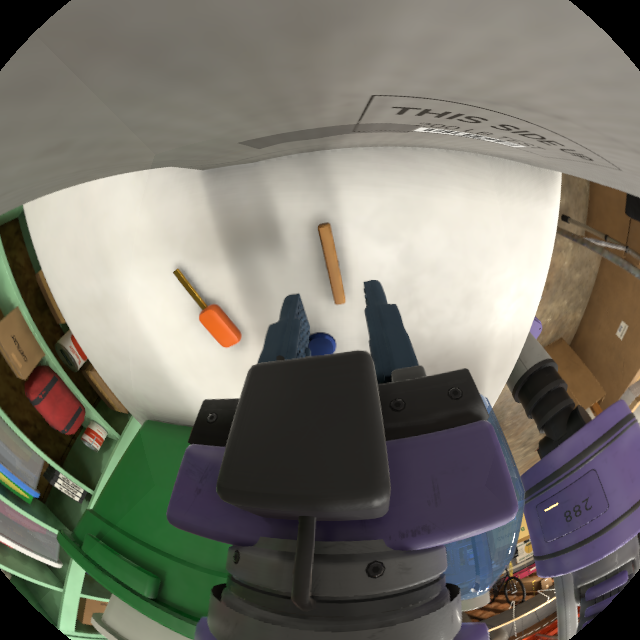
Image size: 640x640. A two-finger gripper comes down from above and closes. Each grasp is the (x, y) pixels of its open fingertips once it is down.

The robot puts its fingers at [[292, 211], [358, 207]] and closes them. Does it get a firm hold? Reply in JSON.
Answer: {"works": false, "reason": "misses"}

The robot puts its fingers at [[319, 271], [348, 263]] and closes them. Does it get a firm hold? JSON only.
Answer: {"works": true}

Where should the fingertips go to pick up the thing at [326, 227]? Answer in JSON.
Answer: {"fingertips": [[314, 266], [351, 259]]}

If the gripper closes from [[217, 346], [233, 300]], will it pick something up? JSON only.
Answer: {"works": true}

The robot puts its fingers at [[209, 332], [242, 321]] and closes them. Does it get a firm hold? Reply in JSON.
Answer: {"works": true}

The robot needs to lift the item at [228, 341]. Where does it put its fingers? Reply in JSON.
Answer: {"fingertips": [[191, 321], [230, 294]]}

